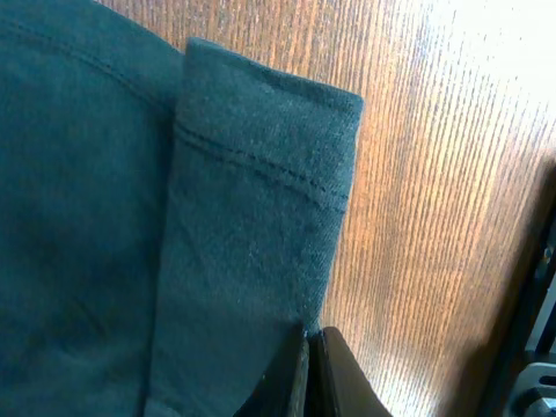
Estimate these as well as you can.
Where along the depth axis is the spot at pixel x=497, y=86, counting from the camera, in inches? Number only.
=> 6.3
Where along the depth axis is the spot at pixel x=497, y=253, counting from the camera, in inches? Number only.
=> 7.4
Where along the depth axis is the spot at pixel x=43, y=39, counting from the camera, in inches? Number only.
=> 6.9
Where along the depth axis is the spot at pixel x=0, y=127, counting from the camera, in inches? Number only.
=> 7.6
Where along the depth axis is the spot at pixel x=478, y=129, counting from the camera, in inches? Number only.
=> 6.6
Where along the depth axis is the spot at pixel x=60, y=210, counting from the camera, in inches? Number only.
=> 8.0
